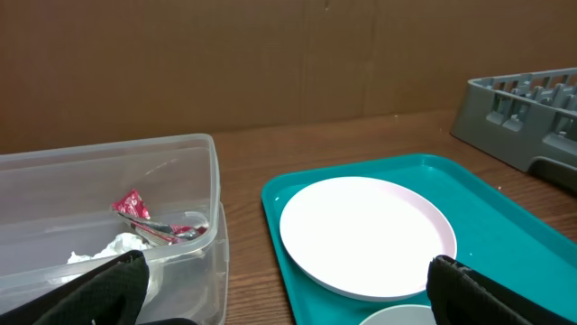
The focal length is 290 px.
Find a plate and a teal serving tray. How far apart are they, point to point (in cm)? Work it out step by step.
Plate: at (365, 233), depth: about 33.7 cm
Teal serving tray: at (511, 247), depth: about 31.8 cm
Difference in the image plane: about 15.7 cm
Depth difference = 33.7 - 31.8 = 1.9 cm
Total distance = sqrt(difference in the image plane^2 + depth difference^2) = sqrt(15.7^2 + 1.9^2) = 15.8 cm
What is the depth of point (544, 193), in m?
0.407
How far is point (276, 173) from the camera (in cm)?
46.5
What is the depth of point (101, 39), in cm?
48.2
